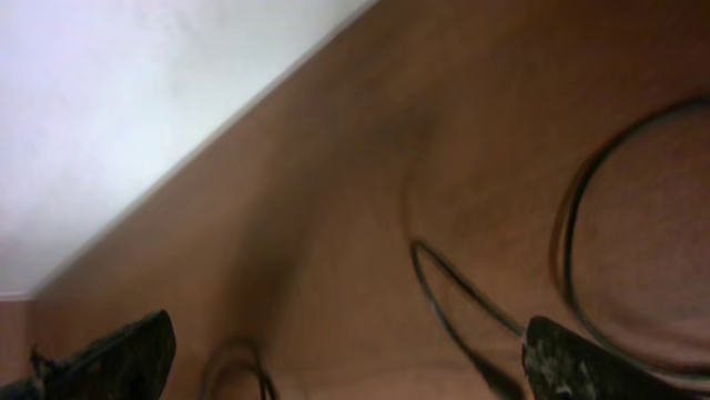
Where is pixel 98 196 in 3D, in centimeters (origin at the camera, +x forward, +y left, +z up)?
(67.9, 48.2, 0.6)

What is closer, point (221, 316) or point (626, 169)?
point (626, 169)

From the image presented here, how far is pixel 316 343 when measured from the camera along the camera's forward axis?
0.413 m

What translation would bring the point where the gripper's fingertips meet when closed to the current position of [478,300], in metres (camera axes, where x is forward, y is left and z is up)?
(0.224, -0.113, -0.055)

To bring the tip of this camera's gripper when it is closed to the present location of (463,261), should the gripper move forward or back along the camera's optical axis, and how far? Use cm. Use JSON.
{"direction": "forward", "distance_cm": 23.7}

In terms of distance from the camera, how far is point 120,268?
720 millimetres

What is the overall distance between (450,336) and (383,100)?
0.848ft

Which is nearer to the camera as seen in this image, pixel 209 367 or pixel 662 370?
pixel 662 370

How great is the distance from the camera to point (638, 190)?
0.874 ft

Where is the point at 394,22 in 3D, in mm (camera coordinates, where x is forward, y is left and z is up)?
(422, -50, 207)

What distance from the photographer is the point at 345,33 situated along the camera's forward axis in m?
0.464

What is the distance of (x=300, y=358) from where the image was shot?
42.3 centimetres

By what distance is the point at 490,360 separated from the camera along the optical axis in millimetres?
306

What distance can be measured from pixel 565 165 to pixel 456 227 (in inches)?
4.13

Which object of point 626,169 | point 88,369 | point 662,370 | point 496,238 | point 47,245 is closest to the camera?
point 88,369

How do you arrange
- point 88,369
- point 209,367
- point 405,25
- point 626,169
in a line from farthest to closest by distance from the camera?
1. point 209,367
2. point 405,25
3. point 626,169
4. point 88,369

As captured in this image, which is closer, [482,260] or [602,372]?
[602,372]

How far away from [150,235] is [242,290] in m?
0.289

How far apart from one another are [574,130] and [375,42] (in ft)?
0.805

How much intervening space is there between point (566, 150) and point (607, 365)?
0.275 meters

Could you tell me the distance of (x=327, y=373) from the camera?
0.397 meters

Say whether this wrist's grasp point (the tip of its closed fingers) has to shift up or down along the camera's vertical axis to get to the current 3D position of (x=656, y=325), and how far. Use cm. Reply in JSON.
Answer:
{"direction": "down", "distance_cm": 5.3}

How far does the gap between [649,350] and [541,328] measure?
24.1 cm

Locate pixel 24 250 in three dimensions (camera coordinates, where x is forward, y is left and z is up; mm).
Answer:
(794, 727, -113)

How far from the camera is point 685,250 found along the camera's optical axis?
0.810 ft

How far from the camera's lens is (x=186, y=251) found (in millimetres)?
592

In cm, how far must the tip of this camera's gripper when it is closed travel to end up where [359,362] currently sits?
31.3
